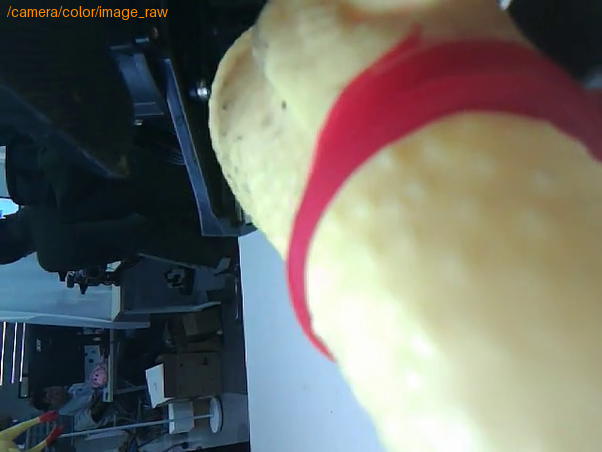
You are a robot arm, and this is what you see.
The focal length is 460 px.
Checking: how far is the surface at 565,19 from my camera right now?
3.2 inches
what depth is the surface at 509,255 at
2.3 inches
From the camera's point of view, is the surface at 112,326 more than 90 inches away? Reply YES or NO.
YES
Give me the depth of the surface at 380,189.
2.7 inches
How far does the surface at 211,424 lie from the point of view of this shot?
131.0 inches
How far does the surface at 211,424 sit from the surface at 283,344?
117.6 inches
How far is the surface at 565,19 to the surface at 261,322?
26.3 inches
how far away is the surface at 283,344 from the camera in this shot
25.0 inches
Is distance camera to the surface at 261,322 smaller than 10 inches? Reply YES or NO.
NO
